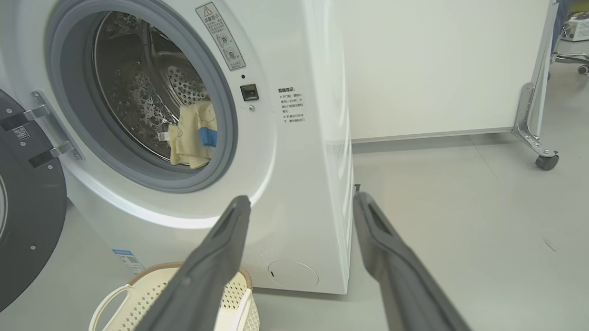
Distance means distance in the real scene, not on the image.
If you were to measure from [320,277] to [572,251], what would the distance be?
559 mm

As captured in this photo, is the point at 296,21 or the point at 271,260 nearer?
the point at 296,21

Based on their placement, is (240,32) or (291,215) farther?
(291,215)

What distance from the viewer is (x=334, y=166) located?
404 millimetres

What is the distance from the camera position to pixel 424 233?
657 mm

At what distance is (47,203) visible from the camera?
17.59 inches

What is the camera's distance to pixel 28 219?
16.67 inches

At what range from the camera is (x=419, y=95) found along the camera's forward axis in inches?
34.97

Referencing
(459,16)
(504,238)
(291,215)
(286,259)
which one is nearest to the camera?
(291,215)

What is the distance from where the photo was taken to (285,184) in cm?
39.8

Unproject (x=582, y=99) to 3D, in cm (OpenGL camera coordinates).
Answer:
(129.3, 29.8, -107.9)

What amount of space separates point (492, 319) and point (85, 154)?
81.9 cm

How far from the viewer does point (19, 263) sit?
42.0 cm

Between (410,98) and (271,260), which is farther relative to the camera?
(410,98)

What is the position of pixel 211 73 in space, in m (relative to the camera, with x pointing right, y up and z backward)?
(-0.110, 0.121, -0.342)

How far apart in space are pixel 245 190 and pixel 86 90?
32.2 cm

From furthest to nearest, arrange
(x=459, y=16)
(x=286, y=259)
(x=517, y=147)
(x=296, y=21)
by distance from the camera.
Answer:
(x=517, y=147) → (x=459, y=16) → (x=286, y=259) → (x=296, y=21)

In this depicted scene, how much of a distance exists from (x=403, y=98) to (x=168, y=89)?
0.75 meters

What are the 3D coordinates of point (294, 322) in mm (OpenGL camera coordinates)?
(-1, -327, -531)

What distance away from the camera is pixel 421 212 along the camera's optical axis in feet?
2.38

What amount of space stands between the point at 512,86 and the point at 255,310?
3.331 feet

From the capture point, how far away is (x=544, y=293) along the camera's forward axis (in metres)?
0.47

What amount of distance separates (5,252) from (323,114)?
546mm
